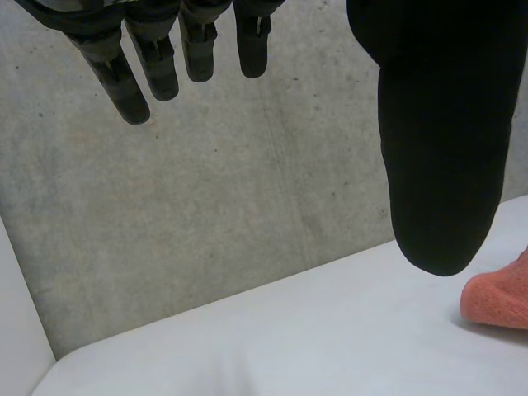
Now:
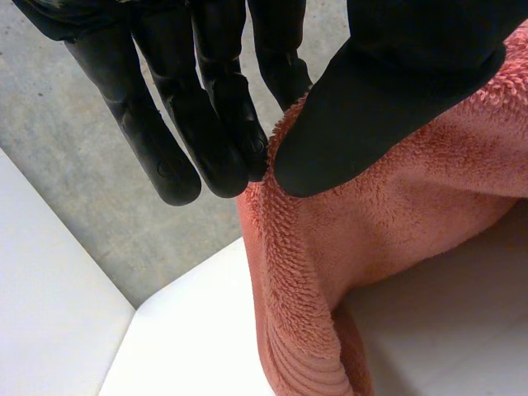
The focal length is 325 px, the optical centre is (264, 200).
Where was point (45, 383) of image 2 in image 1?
out of view
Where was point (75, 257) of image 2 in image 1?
[10, 288]
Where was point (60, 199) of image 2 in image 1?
[19, 220]
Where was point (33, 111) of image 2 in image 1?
[26, 128]
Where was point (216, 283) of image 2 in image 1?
[154, 358]
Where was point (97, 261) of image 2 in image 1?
[33, 296]
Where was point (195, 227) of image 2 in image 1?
[151, 286]
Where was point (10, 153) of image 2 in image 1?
out of view
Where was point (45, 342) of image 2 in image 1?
out of view
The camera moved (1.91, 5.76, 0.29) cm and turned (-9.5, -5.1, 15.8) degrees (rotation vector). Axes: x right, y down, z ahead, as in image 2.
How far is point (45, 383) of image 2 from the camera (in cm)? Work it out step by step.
Match in image 1: out of view, so can't triangulate
Estimated depth ≈ 42.9 cm
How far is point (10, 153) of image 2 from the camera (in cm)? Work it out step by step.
Match in image 1: out of view, so can't triangulate
Estimated depth ≈ 64.0 cm
